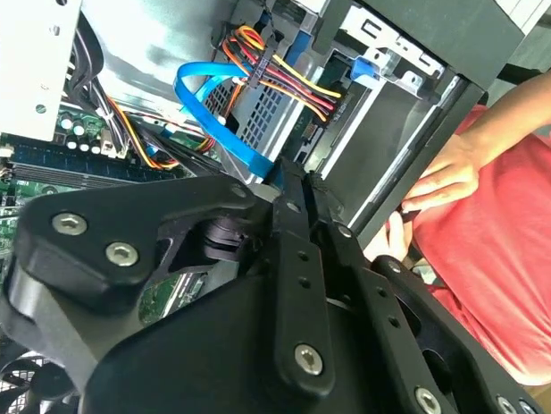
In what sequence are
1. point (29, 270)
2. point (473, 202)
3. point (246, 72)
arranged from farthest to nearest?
point (473, 202) → point (246, 72) → point (29, 270)

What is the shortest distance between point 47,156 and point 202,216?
0.236 meters

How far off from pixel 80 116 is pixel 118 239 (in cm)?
25.3

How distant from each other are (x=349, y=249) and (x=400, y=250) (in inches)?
18.35

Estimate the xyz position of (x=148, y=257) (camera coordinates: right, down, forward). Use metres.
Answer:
(-0.026, 0.010, 0.071)

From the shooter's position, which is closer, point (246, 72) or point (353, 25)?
point (353, 25)

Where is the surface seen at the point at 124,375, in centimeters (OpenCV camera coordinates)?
(-2.3, 2.6, 5.3)

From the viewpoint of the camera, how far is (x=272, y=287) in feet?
0.258

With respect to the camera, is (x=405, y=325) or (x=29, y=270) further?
(x=405, y=325)

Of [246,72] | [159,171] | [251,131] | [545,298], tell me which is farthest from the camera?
[545,298]

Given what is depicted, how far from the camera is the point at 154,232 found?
7.8cm

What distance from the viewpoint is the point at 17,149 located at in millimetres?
261

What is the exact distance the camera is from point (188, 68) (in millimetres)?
179

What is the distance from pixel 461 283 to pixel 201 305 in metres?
0.771

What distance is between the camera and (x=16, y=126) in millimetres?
133

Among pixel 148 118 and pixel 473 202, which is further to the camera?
pixel 473 202

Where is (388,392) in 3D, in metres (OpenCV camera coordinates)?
(0.021, 0.035, 0.067)

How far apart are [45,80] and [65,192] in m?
0.080

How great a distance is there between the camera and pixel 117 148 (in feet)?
0.864

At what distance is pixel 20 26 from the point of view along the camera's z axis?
11.6 cm

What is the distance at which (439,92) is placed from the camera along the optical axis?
0.211 m

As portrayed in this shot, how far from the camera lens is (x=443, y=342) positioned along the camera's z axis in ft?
0.317

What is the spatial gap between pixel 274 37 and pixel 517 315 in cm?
69.7
